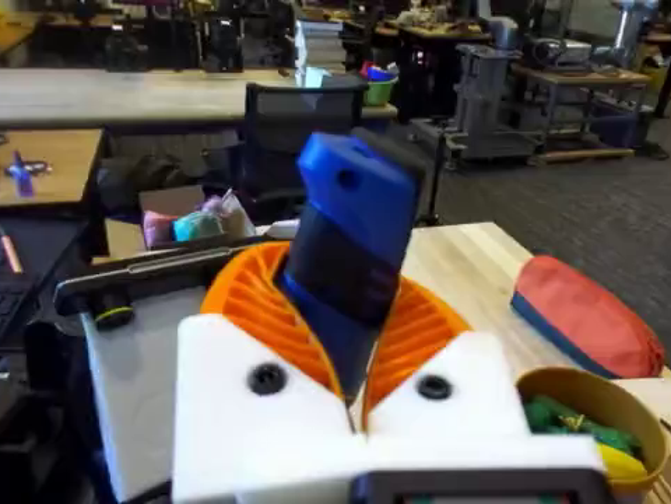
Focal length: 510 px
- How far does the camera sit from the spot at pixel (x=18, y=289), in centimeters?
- 69.8 centimeters
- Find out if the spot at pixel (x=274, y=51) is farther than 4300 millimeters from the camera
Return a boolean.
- false
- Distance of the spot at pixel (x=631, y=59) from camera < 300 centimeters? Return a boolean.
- false
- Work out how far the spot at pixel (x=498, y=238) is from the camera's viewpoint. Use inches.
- 39.5 inches
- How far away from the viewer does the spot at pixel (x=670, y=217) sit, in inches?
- 134.5 inches
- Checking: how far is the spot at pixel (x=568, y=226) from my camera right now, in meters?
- 3.231 meters
